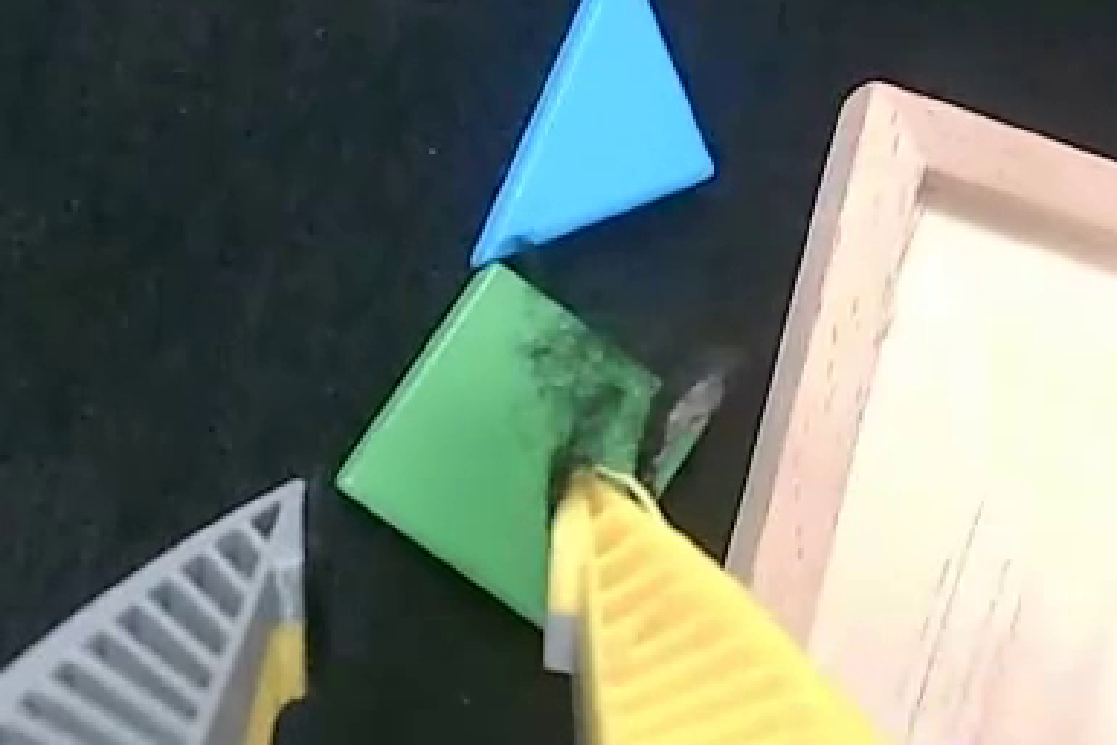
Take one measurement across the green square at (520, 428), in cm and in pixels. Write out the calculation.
Actual span ≈ 3.4 cm
Edge pixels: (433, 555), (588, 331)
Span in pixels = √((588 − 433)² + (555 − 331)²) = 272 px
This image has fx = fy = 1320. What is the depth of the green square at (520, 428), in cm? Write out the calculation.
Depth = focal length × actual span ÷ span in pixels = 1320 × 3.4 ÷ 272 = 16.5 cm
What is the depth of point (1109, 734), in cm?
17.5
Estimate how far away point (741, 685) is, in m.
0.103
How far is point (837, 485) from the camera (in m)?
0.170
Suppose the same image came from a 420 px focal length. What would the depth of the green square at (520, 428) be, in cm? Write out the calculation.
Depth = focal length × actual span ÷ span in pixels = 420 × 3.4 ÷ 272 = 5.2 cm
